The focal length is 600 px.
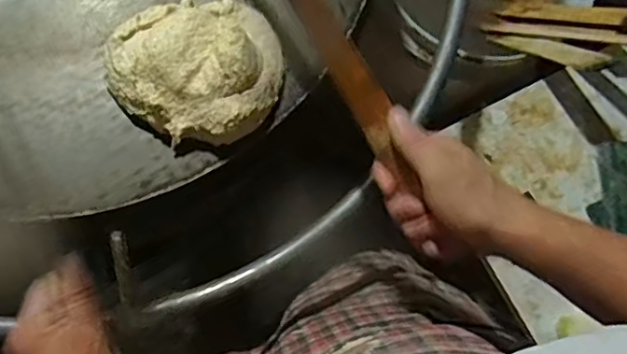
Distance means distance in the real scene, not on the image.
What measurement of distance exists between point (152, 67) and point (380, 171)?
0.198 metres

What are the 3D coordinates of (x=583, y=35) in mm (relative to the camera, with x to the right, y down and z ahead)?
(296, -158, 762)

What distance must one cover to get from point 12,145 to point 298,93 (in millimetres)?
253

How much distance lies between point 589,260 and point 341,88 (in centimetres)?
20.0

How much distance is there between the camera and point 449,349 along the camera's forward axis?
0.414 meters

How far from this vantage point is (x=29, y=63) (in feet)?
1.619

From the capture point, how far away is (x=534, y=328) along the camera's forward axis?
71.2 centimetres

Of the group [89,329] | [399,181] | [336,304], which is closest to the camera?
[89,329]

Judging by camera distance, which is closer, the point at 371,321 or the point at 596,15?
the point at 371,321

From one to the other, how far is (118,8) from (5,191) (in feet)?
0.635

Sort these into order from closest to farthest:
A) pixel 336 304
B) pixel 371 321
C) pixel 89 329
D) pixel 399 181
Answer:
pixel 89 329 < pixel 399 181 < pixel 371 321 < pixel 336 304

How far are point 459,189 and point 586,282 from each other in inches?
3.69

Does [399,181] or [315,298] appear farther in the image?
[315,298]

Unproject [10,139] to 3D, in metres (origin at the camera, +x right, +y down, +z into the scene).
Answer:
(-0.257, -0.033, 0.468)

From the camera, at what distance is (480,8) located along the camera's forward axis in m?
0.874

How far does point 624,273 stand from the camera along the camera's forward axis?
0.403 m

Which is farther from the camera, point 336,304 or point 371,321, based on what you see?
point 336,304

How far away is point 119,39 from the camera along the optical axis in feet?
1.581

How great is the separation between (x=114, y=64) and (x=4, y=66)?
0.107 m

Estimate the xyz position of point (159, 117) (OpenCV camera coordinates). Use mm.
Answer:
(-130, -50, 483)

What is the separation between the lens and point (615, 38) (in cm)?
72.7

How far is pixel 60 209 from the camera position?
46.8 centimetres

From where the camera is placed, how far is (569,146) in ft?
2.542
